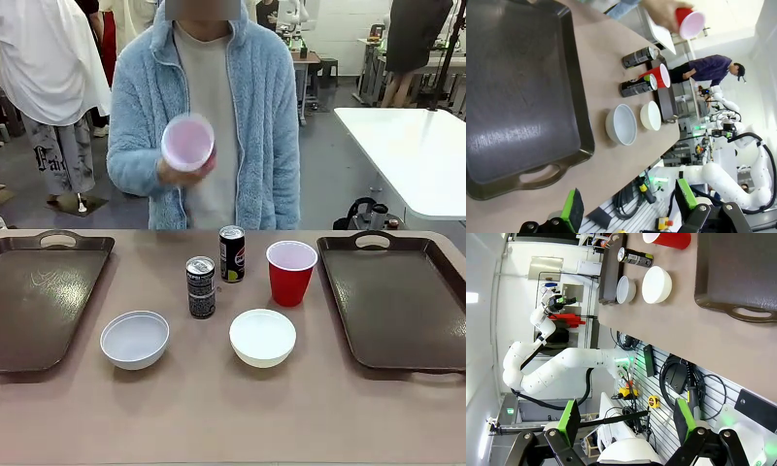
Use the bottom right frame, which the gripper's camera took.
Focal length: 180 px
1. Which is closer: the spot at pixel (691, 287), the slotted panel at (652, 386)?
The spot at pixel (691, 287).
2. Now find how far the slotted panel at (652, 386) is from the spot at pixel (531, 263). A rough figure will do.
159 in.
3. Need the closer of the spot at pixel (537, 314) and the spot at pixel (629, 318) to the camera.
The spot at pixel (629, 318).
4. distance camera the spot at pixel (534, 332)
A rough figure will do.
149 in.
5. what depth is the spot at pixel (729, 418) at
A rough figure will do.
17 in.
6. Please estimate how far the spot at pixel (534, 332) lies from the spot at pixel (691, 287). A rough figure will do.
160 in.
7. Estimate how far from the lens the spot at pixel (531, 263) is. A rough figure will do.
131 in.
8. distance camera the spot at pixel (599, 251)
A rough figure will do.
137 in.
